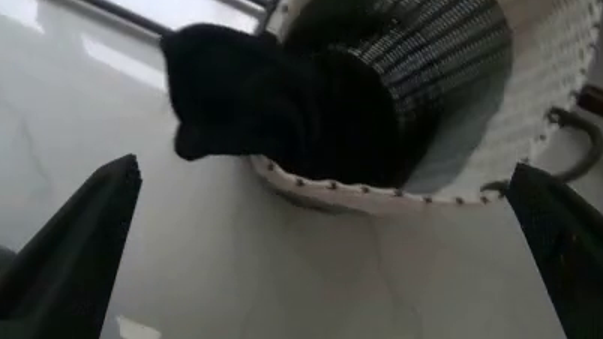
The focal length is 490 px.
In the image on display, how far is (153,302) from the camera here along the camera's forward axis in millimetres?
837

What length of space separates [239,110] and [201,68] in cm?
5.2

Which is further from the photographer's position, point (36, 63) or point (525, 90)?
point (36, 63)

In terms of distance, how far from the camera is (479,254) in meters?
1.027

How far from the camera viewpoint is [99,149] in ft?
2.820

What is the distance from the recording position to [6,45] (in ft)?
2.780

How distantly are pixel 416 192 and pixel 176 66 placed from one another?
436mm

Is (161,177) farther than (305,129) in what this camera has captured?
Yes

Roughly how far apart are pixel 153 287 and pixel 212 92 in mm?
500

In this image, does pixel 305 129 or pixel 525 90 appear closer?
pixel 305 129

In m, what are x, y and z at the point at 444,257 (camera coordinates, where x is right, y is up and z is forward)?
(0.294, -0.181, 1.004)

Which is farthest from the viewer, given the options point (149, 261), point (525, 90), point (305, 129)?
point (149, 261)

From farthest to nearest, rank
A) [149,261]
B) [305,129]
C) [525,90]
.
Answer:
[149,261]
[525,90]
[305,129]

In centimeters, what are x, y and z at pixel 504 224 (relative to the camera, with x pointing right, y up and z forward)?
(43.7, -11.9, 105.6)

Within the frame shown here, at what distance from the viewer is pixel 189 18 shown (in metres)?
0.943

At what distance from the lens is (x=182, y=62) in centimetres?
46.1

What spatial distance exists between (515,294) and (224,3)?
0.850m

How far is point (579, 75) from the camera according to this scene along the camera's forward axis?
60.0cm

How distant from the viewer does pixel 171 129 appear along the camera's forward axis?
0.899 metres

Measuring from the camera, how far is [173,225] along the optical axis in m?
0.870

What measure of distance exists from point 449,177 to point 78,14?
0.714 meters

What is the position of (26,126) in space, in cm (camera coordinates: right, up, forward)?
(-48.0, 7.5, 83.2)

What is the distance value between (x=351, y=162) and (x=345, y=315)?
11.55 inches
